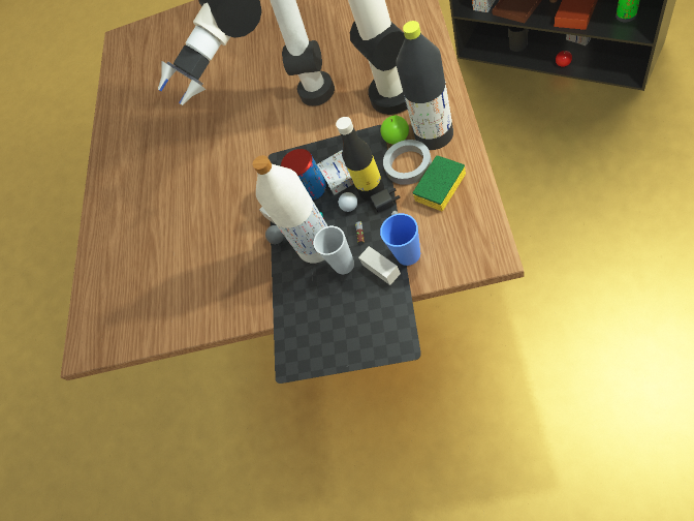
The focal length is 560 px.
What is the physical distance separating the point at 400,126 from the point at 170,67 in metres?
0.50

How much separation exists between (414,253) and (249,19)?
0.55 metres

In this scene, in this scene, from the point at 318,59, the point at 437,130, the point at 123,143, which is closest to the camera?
the point at 437,130

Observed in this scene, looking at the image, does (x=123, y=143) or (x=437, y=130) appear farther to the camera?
(x=123, y=143)

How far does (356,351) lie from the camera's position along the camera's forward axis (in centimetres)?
111.5

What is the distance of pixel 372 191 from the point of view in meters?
1.24

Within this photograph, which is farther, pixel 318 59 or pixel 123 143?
pixel 123 143

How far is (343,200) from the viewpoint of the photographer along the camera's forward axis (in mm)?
1238

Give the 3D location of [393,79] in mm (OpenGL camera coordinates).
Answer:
(108, 416, -1297)

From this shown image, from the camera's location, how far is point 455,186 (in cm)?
121.2

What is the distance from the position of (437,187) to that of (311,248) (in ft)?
0.97

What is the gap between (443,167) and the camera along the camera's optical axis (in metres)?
1.22

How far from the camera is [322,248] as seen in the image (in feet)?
3.80

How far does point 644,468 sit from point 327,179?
125.8 centimetres

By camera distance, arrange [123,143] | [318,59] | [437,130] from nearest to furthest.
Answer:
1. [437,130]
2. [318,59]
3. [123,143]

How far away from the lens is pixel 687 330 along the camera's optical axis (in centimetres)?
179.3

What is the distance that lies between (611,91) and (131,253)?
1924mm

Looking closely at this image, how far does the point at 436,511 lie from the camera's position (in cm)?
175.2

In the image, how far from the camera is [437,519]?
1.74 metres

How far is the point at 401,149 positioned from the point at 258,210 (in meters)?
0.36

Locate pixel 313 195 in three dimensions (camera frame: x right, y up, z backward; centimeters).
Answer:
(-7.7, 14.8, -129.1)

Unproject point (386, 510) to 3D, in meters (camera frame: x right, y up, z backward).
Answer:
(0.126, -0.790, -1.791)
